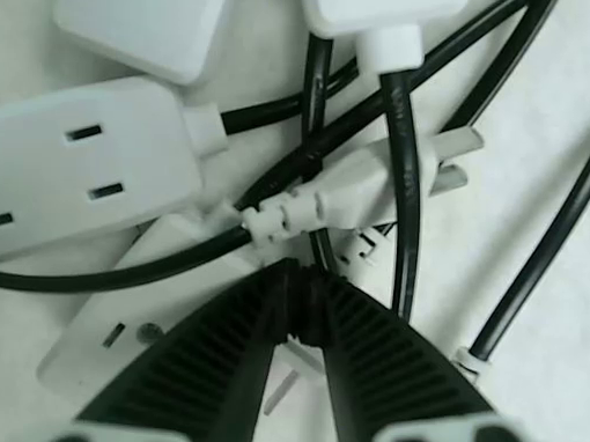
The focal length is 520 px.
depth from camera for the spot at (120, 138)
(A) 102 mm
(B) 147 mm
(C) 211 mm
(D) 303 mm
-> A
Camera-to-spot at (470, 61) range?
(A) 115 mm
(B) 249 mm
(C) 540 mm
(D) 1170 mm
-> A
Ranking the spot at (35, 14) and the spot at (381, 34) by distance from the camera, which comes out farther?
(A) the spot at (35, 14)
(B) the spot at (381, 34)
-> A
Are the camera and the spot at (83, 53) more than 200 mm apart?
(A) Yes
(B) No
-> B
